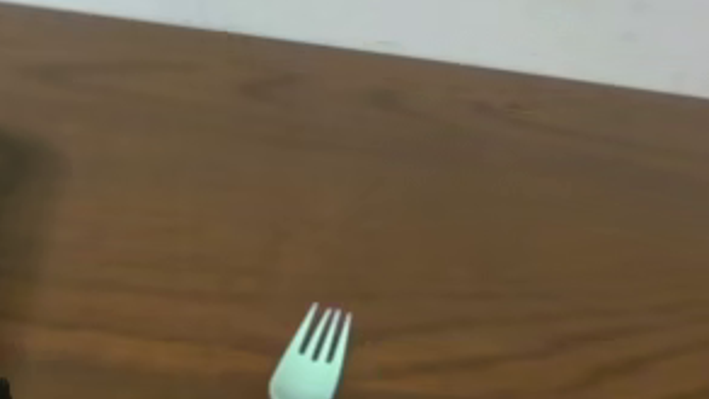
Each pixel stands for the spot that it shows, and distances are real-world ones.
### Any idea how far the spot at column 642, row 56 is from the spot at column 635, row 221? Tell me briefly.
Around 218 mm.

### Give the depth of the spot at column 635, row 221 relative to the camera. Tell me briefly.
Estimated at 475 mm.

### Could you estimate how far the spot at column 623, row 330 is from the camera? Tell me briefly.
It's roughly 390 mm from the lens.

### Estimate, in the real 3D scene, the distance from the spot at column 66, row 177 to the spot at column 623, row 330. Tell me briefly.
It comes to 298 mm.

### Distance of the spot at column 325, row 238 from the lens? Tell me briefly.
Somewhere near 414 mm.

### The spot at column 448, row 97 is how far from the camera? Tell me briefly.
Around 576 mm.

